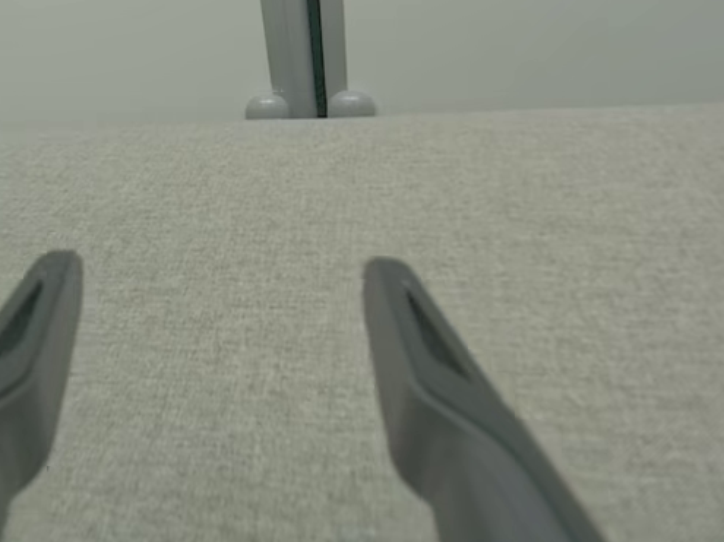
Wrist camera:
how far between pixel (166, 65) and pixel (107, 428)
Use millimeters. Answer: 487 mm.
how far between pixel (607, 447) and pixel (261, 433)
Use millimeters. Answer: 73 mm.
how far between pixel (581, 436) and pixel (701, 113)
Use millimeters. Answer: 196 mm.
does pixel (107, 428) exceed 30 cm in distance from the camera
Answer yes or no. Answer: No.
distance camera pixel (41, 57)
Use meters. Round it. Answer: 0.59 m.
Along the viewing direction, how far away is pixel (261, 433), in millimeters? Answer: 164 mm.
